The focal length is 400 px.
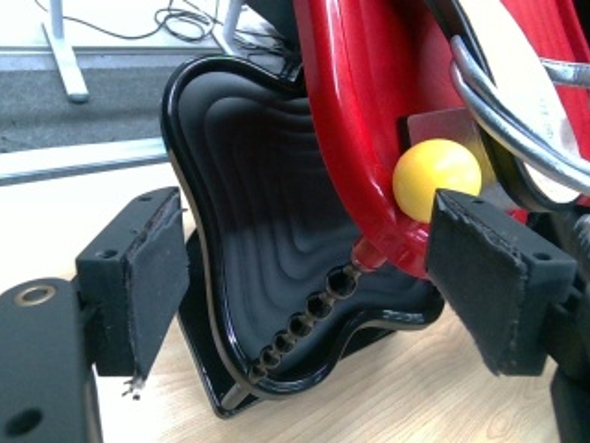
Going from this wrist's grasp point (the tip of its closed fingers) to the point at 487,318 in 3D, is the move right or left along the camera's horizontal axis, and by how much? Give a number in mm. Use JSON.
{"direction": "right", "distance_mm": 34}

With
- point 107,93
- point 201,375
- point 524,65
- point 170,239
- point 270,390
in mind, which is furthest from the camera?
point 107,93

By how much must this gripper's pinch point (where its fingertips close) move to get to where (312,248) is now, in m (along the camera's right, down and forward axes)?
(0.011, 0.024, 0.283)

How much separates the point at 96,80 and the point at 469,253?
169.3cm

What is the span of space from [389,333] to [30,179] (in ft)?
3.719

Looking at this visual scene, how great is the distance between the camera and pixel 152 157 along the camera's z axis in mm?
1368

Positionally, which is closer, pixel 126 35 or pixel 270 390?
pixel 270 390

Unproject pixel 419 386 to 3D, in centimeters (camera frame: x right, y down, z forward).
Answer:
(15.3, 20.3, 49.6)

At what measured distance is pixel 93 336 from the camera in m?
0.072

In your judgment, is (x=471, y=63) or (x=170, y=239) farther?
(x=471, y=63)

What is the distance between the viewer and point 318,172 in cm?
41.7

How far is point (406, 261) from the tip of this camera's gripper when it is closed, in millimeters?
75

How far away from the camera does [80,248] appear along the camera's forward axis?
43.1 cm

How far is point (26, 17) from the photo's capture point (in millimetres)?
1530

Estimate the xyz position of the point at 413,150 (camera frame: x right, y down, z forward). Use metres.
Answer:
(0.044, -0.026, 0.148)

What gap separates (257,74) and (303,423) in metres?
0.354

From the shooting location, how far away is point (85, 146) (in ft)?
4.209

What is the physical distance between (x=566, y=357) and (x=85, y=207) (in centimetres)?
49.1

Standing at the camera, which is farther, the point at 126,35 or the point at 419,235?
the point at 126,35

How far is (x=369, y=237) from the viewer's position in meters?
0.170

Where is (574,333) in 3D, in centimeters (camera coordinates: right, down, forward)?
(4.7, 1.9, 6.8)

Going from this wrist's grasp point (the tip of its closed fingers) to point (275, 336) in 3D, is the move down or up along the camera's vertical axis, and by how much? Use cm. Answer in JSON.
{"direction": "down", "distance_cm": 7.7}

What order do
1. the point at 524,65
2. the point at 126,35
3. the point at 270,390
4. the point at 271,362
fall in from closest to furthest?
1. the point at 524,65
2. the point at 271,362
3. the point at 270,390
4. the point at 126,35

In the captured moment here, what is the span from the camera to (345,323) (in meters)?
0.384

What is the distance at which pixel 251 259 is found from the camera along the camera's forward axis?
34.9 centimetres

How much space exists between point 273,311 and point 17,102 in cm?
137.5
